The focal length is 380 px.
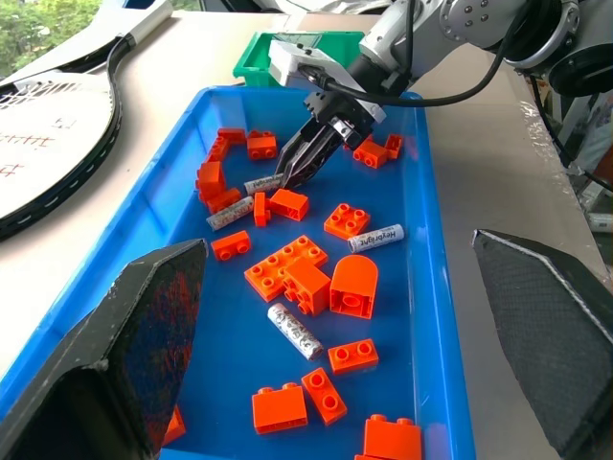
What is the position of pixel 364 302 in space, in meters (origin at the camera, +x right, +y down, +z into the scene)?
(0.040, 0.049, 0.265)

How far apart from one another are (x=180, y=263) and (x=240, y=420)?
0.176m

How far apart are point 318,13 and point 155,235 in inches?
22.93

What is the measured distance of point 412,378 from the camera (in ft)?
0.774

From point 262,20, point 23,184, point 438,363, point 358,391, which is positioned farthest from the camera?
point 262,20

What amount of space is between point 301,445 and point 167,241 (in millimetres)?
193

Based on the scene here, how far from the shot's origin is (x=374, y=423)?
0.207 m

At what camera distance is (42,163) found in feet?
1.335

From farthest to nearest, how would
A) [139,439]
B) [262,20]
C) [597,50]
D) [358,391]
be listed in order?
[262,20] > [597,50] > [358,391] > [139,439]

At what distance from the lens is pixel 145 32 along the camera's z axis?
63.9 cm

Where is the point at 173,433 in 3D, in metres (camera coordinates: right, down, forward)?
(-0.076, 0.114, 0.213)

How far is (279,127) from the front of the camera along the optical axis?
406mm

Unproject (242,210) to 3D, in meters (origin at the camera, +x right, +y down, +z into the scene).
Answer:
(-0.056, -0.019, 0.330)

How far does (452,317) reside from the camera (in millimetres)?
205

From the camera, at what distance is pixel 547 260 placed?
0.072m

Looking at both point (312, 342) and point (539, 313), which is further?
point (312, 342)

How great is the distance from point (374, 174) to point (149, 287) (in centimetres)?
31.8

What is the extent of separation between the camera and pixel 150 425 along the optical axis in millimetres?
66

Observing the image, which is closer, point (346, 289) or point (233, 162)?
point (346, 289)

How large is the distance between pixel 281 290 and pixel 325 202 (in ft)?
0.335

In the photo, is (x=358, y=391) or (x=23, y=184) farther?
(x=23, y=184)

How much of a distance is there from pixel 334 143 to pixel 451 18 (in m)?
0.127

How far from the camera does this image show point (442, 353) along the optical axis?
19.1cm
